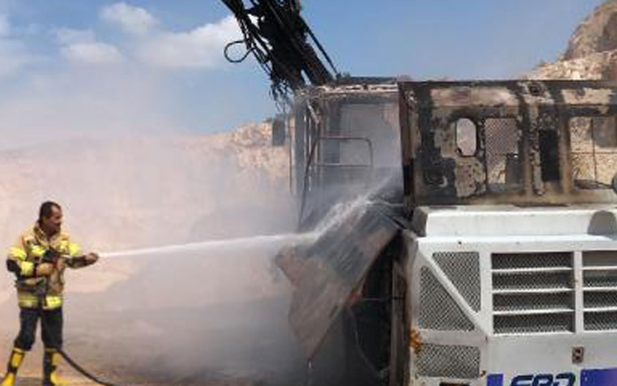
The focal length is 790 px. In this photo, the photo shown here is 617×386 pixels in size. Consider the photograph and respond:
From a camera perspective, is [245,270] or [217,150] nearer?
[245,270]

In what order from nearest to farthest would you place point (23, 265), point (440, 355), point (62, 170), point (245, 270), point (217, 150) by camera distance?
point (440, 355) → point (23, 265) → point (245, 270) → point (62, 170) → point (217, 150)

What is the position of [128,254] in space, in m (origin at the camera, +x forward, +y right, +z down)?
(8.07, -1.86, 0.63)

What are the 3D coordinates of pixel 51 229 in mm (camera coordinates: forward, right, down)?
(6373, -2099, 296)

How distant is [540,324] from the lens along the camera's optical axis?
517cm

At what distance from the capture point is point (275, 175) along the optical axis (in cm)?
2801

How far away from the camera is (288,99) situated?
1087 cm

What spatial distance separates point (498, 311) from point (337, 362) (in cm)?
208

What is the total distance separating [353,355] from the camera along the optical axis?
6421 millimetres

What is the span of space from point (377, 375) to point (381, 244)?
39.2 inches

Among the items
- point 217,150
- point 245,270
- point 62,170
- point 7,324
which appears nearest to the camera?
point 7,324

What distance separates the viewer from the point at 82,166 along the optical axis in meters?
30.1

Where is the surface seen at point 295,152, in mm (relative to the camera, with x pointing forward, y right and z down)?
(9930, -166, -512)

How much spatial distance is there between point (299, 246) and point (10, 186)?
20.1 m

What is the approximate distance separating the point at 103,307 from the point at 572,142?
8979 mm

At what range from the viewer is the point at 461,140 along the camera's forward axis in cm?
563

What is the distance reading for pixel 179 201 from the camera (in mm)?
28361

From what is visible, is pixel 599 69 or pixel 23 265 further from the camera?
pixel 599 69

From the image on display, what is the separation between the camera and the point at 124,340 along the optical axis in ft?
31.6

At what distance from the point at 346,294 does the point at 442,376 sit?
0.82m

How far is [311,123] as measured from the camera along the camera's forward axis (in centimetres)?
910

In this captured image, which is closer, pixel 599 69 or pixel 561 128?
pixel 561 128

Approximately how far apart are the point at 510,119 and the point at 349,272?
1.57 metres
